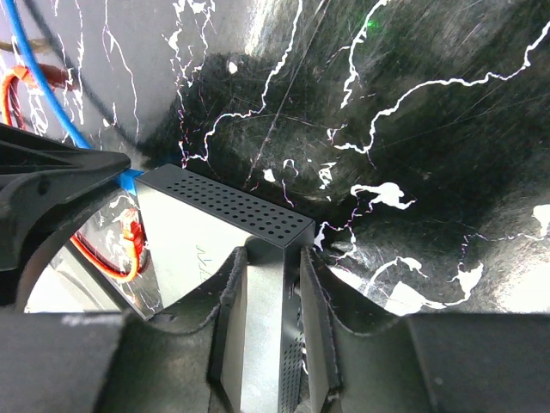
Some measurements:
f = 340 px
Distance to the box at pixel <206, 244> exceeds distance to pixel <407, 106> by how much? 58 millimeters.
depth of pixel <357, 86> 114 millimeters.
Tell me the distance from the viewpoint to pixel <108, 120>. 220 millimeters.
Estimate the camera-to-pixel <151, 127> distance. 195 millimeters.
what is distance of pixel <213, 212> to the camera 153 millimeters.
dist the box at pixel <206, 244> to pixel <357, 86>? 100 millimeters.
